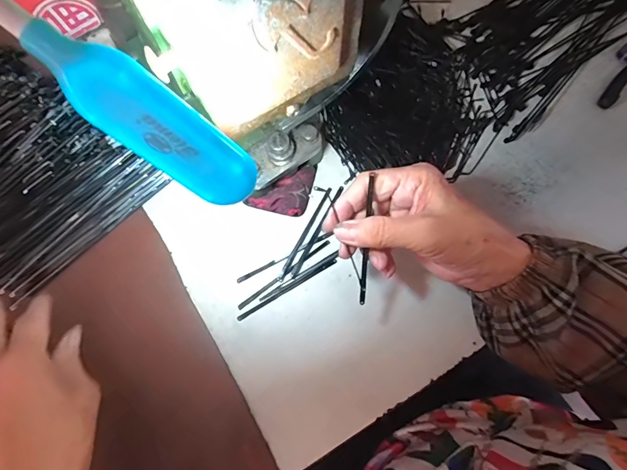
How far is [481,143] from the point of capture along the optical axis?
0.382 metres

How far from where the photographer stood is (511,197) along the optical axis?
36.6 cm

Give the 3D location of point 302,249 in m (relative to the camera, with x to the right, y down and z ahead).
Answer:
(-0.010, 0.013, 0.348)

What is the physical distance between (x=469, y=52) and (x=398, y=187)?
23.2 cm

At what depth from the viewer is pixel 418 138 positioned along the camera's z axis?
37.3 cm

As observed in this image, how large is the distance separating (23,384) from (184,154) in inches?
7.94

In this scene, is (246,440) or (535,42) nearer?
(246,440)

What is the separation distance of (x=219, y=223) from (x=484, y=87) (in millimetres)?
303

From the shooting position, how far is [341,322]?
13.23 inches

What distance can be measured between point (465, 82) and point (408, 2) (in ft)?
0.375

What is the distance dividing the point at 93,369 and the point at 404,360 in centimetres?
26.1

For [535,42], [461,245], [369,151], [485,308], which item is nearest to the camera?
[461,245]

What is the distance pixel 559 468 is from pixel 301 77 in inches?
11.18

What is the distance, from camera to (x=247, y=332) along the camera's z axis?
33.4 centimetres

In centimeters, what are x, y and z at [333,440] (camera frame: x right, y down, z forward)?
(1.7, 16.7, 31.1)

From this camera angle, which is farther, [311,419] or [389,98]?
[389,98]

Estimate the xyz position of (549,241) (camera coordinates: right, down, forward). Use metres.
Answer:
(0.197, 0.005, 0.322)

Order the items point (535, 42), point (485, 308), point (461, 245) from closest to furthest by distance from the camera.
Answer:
point (461, 245) < point (485, 308) < point (535, 42)

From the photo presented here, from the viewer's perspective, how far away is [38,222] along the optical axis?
1.165ft

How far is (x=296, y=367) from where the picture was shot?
1.081 feet

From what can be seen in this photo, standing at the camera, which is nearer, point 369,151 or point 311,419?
point 311,419

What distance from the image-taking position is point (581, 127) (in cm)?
38.9

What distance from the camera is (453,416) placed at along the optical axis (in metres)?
0.392
